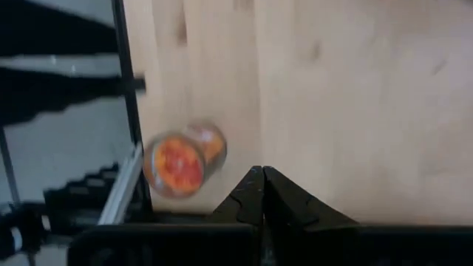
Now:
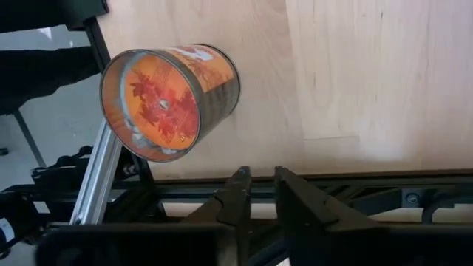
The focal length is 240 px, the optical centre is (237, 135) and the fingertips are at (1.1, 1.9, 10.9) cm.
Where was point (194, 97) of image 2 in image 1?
[201, 164]
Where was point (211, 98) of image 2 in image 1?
[210, 163]
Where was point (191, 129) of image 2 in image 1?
[195, 180]
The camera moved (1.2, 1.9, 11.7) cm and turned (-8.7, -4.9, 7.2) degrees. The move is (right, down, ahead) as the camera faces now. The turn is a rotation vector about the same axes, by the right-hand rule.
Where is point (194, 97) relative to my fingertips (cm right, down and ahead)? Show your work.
Same point in image 1: (201, 164)
Lens distortion: small
Corrected for the turn = (201, 164) rotated by (8.7, 4.9, -7.2) degrees = (224, 130)
Disparity in y = 130 - 97 = 33 px
Pixels from centre = 130 - 135 = -5 px
Depth = (focal length * move down - pixels from centre * move ahead) / disparity = (240 * 1.9 - (-5) * 11.7) / 33 = (456 - (-58.5)) / 33 = 514.5 / 33 = 15.6 cm
Right of the camera = (x - centre x) * depth / focal length = (194 - 237) * 15.6 / 240 = -2.8 cm
Down from the camera = (y - centre y) * depth / focal length = (97 - 135) * 15.6 / 240 = -2.5 cm
Offset = (right, down, depth) - fingertips = (-2.8, -2.5, 15.6) - (1.1, 1.9, 10.9) = (-3.9, -4.4, 4.7) cm
Would closing now pinch that exact spot? no
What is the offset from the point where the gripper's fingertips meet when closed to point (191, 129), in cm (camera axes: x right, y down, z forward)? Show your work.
Same point in image 1: (195, 180)
Lens distortion: small
Corrected for the turn = (195, 180) rotated by (8.7, 4.9, -7.2) degrees = (220, 146)
Disparity in x = 220 - 191 = 29 px
Pixels from centre = 220 - 237 = -17 px
Depth = (focal length * move right - pixels from centre * move ahead) / disparity = (240 * 1.2 - (-17) * 11.7) / 29 = (288 - (-198.9)) / 29 = 486.9 / 29 = 16.8 cm
Right of the camera = (x - centre x) * depth / focal length = (191 - 237) * 16.8 / 240 = -3.2 cm
Down from the camera = (y - centre y) * depth / focal length = (129 - 135) * 16.8 / 240 = -0.4 cm
Offset = (right, down, depth) - fingertips = (-3.2, -0.4, 16.8) - (1.1, 1.9, 10.9) = (-4.3, -2.3, 5.9) cm
Would closing now pinch that exact spot? no
